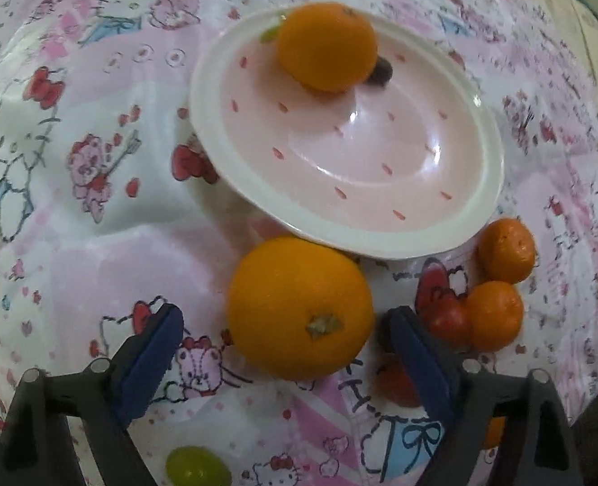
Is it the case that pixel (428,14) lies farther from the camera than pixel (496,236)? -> Yes.
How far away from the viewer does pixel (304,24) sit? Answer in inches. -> Around 5.0 inches.
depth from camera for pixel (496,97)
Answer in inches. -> Around 6.9 inches.
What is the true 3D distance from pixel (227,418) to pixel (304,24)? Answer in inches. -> Around 8.6 inches.
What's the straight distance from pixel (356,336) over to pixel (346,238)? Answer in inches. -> Around 1.6 inches.
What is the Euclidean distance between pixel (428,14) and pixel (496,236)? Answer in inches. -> Around 9.5 inches.
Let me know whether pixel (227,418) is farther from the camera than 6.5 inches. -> No.
